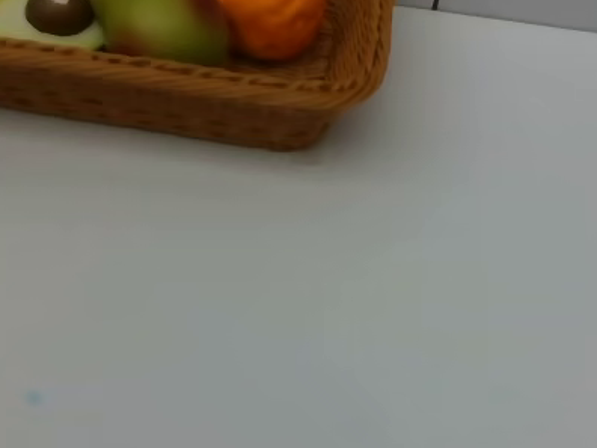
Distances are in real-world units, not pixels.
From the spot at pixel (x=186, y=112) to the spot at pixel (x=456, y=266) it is 17.6 cm.
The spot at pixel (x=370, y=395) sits 43.7 cm from the camera.
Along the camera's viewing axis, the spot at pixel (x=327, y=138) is 57.0 cm out.
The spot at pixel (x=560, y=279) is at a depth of 50.2 cm.
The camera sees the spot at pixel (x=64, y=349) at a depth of 44.1 cm.
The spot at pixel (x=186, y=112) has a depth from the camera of 52.4 cm.
